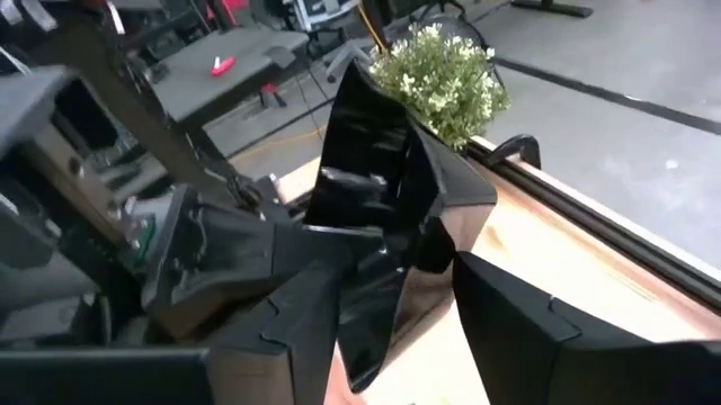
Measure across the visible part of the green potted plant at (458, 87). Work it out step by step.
Physical size ≈ 15.3 cm
Edge pixels: (403, 40), (493, 117)
Size in pixels = sqrt((493 - 403)^2 + (117 - 40)^2) = 118 px
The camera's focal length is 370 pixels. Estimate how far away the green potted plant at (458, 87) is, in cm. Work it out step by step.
Distance = focal length * physical size / size in pixels = 370 * 15.3 / 118 = 48.0 cm
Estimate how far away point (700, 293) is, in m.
0.338
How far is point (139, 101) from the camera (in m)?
0.390
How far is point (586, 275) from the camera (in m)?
0.397
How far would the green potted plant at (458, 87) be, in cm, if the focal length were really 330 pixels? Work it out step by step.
Distance = focal length * physical size / size in pixels = 330 * 15.3 / 118 = 42.8 cm
